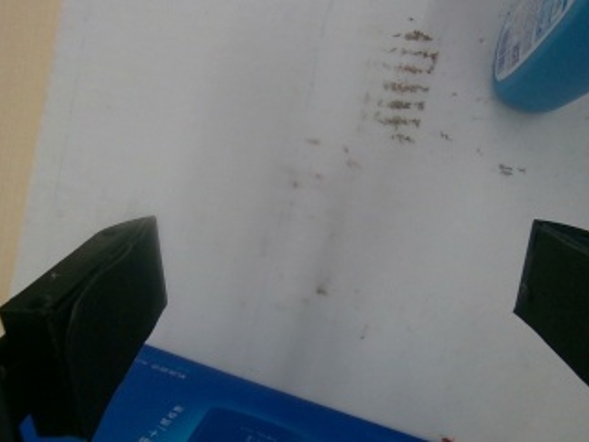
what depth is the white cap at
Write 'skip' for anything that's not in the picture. skip
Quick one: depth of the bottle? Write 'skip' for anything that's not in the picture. 16.0 cm
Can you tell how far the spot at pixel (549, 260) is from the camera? 8.2 cm
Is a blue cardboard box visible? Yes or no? yes
